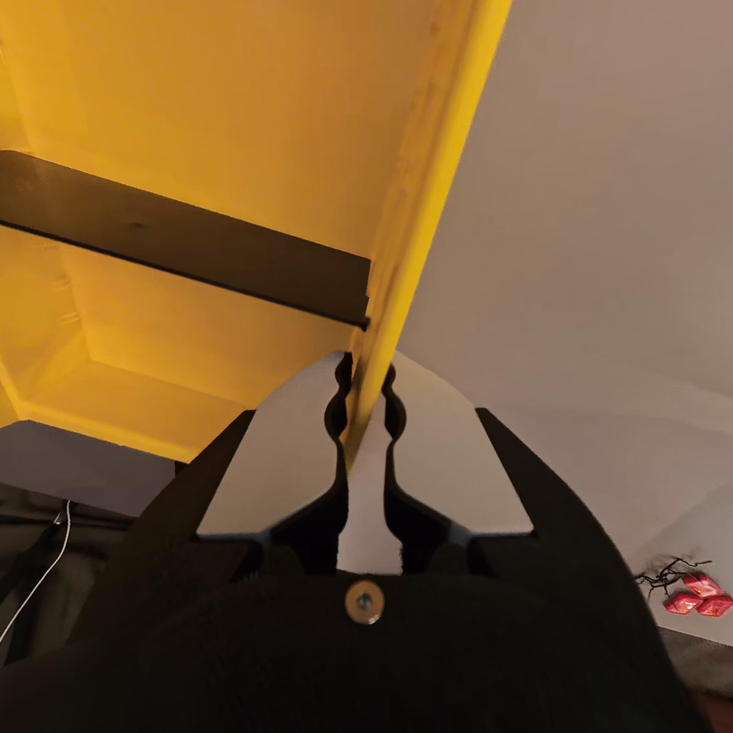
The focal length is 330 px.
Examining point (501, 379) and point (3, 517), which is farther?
point (3, 517)

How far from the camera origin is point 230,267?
0.130 metres

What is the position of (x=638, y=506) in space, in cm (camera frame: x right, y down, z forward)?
(20.9, 10.8, 24.8)

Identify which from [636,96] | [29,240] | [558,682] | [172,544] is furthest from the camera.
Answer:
[29,240]

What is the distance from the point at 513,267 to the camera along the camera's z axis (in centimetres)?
17.1

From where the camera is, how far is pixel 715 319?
0.557 feet

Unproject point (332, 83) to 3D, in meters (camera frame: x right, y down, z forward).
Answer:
(-0.014, -0.119, 0.141)

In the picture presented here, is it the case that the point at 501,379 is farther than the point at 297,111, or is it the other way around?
the point at 501,379

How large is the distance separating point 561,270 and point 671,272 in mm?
51

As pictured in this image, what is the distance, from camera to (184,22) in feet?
0.457

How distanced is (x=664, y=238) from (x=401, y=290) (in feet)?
0.493

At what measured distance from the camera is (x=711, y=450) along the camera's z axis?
0.696 ft

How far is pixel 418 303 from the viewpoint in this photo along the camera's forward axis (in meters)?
0.189

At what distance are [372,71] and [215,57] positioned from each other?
2.68 inches

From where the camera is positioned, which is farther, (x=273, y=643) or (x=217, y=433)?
(x=217, y=433)

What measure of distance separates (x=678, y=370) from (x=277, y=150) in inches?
9.73

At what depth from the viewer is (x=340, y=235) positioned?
0.562 feet

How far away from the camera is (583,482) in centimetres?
24.3

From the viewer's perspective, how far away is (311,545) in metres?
0.072

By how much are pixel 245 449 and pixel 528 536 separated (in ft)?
0.218

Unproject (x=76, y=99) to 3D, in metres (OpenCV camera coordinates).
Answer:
(-0.137, -0.126, 0.159)

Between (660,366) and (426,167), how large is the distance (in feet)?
0.634

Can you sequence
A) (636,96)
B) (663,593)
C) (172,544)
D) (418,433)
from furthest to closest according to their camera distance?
1. (663,593)
2. (636,96)
3. (418,433)
4. (172,544)
